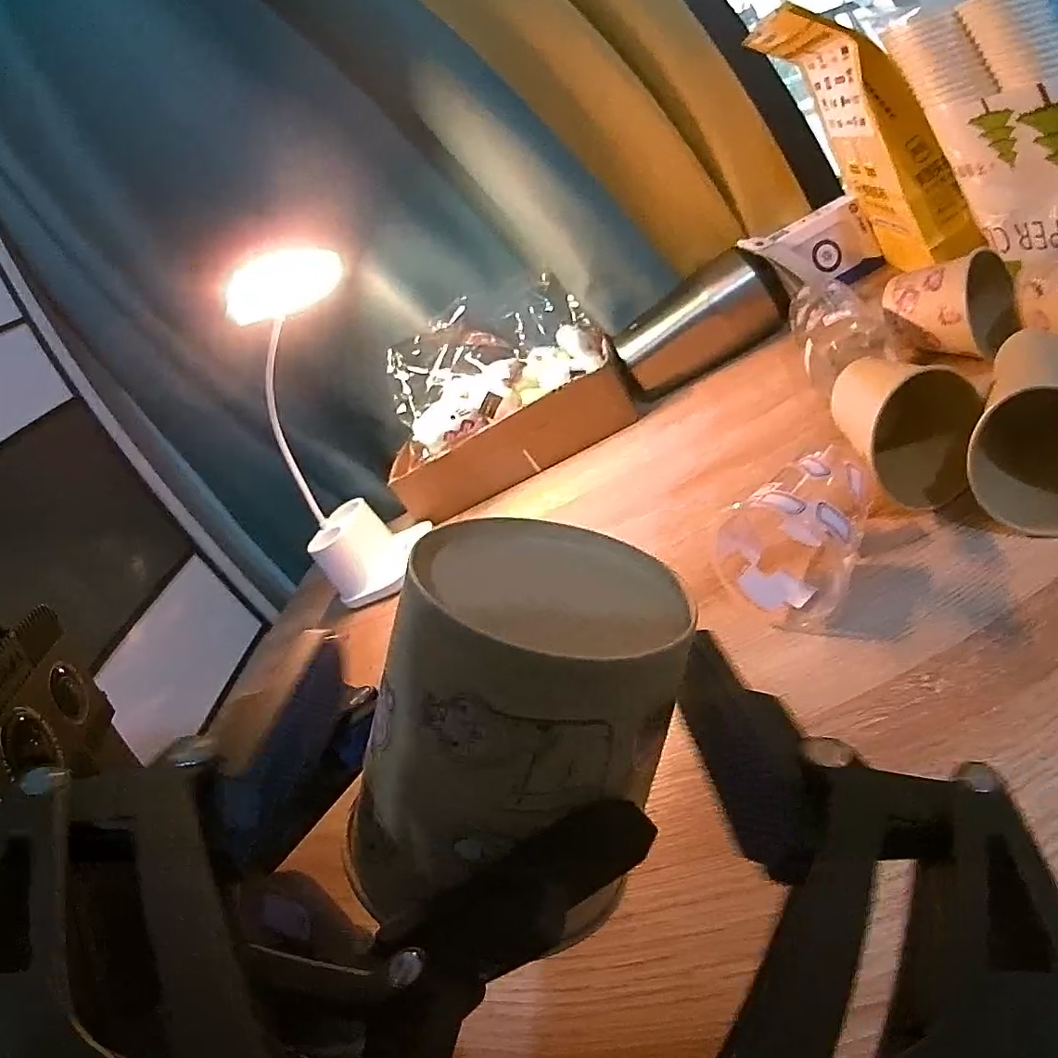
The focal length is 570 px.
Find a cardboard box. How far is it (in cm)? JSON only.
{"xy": [585, 411], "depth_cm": 52.2}
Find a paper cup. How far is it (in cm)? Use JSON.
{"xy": [910, 419], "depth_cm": 23.1}
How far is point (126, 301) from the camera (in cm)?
53.5
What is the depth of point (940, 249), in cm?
31.9
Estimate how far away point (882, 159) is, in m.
0.311
